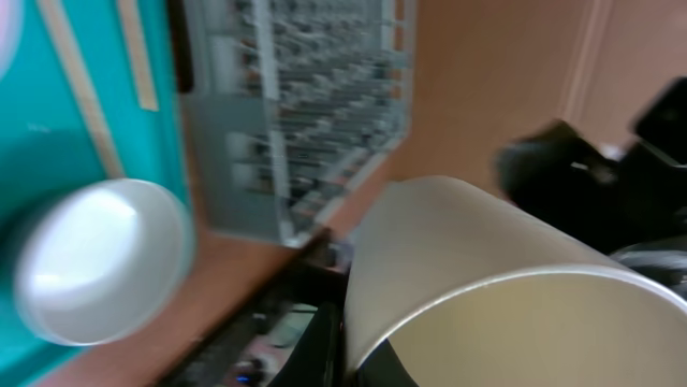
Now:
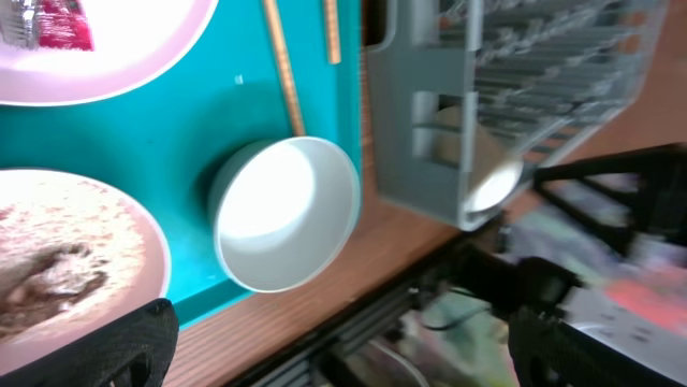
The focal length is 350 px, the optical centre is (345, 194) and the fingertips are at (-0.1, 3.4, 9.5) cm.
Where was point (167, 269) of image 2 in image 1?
out of view
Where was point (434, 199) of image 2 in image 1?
[259, 224]
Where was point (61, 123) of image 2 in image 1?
out of view
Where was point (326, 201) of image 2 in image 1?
[154, 241]
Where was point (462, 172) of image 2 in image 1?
[277, 197]
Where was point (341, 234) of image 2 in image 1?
[172, 272]
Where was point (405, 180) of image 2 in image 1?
[232, 211]
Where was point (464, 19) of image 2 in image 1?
[260, 74]
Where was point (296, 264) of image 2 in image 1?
[127, 310]
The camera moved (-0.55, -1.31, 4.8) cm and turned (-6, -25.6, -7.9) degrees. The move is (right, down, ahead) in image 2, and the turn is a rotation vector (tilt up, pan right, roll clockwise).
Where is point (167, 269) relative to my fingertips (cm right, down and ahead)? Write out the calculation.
In image 1: out of view, so can't triangulate
Depth ≈ 20.3 cm
Right of the camera = (x - centre x) * depth / focal length = (167 - 345) * 20.3 / 350 = -10.3 cm
Down from the camera = (y - centre y) * depth / focal length = (269 - 194) * 20.3 / 350 = 4.3 cm
From the fingertips = (right, down, depth) - fingertips = (-10.3, 4.3, 20.3) - (-0.1, 3.4, 9.5) = (-10.2, 0.9, 10.8) cm
Between the fingers? no
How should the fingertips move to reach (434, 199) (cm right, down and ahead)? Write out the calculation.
In image 1: (259, 224)
Lens distortion: small
Corrected for the turn = (259, 224) rotated by (6, 25.6, 7.9) degrees = (417, 186)
Parallax in x = 417 - 434 = -17 px
Pixels from centre = 417 - 345 = 72 px
Depth = (focal length * move right - pixels from centre * move ahead) / parallax = (350 * (-0.55) - 72 * 4.8) / (-17) = (-192.5 - 345.6) / (-17) = -538.1 / (-17) = 31.7 cm
Right of the camera = (x - centre x) * depth / focal length = (434 - 345) * 31.7 / 350 = 8.1 cm
Down from the camera = (y - centre y) * depth / focal length = (199 - 194) * 31.7 / 350 = 0.5 cm
From the fingertips = (right, down, depth) - fingertips = (8.1, 0.5, 31.7) - (-0.1, 3.4, 9.5) = (8.2, -2.9, 22.2) cm
Between the fingers? no
